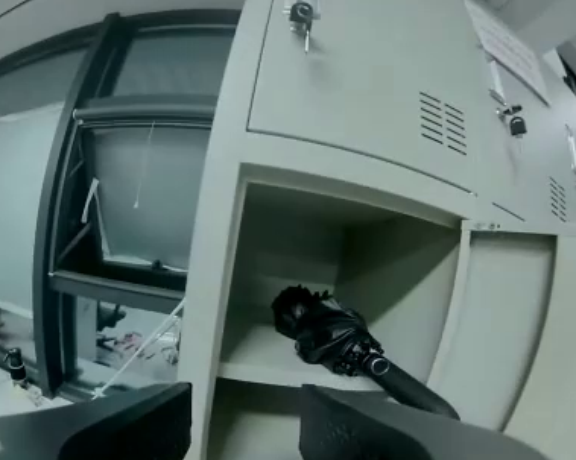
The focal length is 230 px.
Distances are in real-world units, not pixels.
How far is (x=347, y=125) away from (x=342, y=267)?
1.410 ft

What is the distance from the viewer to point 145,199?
1.02 meters

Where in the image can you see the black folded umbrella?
[330,328]

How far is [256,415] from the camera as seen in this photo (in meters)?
0.38

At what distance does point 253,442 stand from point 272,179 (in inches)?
17.23

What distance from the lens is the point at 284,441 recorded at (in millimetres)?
325

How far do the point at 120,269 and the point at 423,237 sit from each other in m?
1.38

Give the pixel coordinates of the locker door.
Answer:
(552, 336)

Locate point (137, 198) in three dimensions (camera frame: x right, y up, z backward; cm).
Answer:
(-74.2, 18.9, -101.7)

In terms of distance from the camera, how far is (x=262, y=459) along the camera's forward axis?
26.5cm

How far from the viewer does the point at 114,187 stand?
0.99 m

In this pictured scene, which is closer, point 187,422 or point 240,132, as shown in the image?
point 187,422

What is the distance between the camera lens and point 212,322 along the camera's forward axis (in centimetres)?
18.2

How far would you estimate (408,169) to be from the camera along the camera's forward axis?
0.23m

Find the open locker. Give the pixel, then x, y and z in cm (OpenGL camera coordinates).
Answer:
[216, 277], at (-6.1, -3.9, -18.7)

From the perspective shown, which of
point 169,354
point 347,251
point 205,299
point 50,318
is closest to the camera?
point 205,299

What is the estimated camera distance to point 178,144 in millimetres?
952

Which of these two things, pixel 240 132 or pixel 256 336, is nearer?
pixel 240 132

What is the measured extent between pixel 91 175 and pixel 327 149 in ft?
4.25

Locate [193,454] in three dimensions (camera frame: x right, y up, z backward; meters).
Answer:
(-0.094, -0.237, -0.157)
